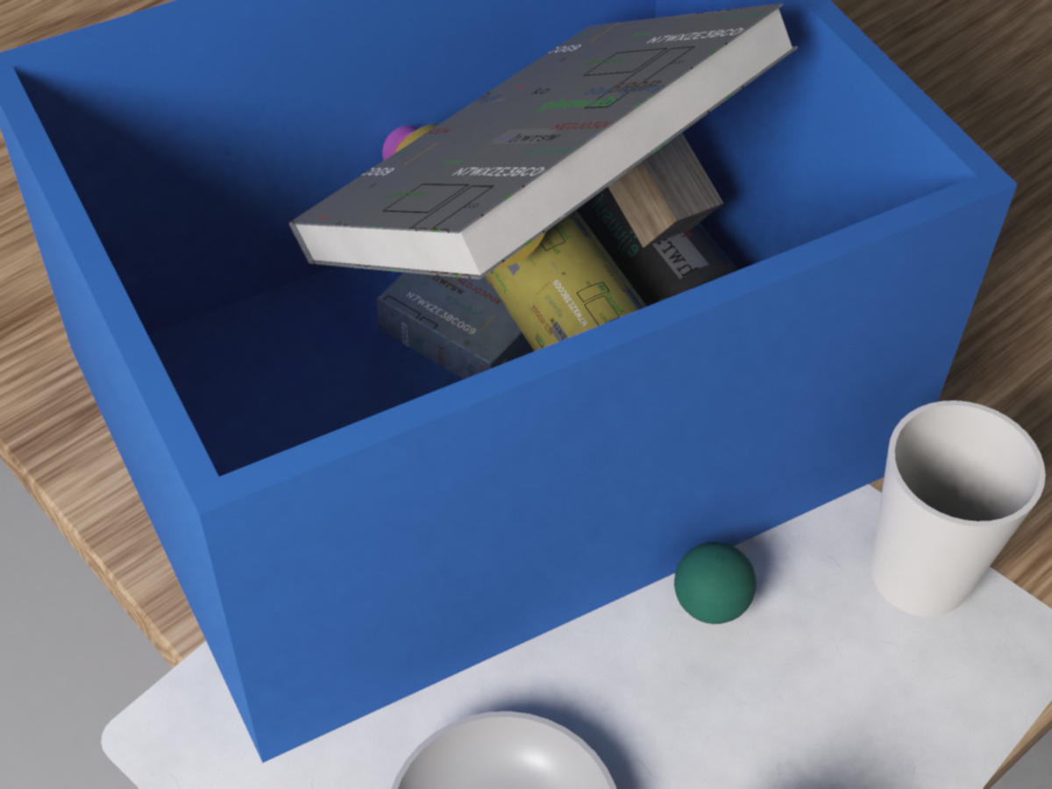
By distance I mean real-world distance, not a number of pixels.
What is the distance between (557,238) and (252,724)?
31.0 centimetres

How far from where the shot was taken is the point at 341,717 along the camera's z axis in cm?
78.6

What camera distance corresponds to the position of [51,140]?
80.8cm

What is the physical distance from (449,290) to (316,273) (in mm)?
97

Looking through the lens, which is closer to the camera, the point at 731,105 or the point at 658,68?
the point at 658,68

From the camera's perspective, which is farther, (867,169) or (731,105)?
(731,105)

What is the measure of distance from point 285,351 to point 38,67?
234 millimetres

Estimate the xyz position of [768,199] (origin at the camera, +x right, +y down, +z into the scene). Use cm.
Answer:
(14.1, -11.3, 91.6)

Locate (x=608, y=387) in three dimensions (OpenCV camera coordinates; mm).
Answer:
(36, -3, 684)

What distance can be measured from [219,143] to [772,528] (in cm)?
37.1

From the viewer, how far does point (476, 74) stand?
92.1 cm

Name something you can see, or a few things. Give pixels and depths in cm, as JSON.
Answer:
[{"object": "cup", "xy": [956, 481], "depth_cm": 83.3}, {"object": "book", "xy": [541, 144], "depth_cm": 73.0}]

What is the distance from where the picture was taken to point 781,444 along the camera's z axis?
2.636ft

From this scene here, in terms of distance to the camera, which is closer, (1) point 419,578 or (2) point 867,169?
(1) point 419,578

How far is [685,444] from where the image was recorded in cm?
75.5

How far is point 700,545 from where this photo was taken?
0.82 m

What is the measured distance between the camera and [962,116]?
3.564 ft

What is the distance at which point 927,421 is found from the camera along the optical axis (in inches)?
31.53
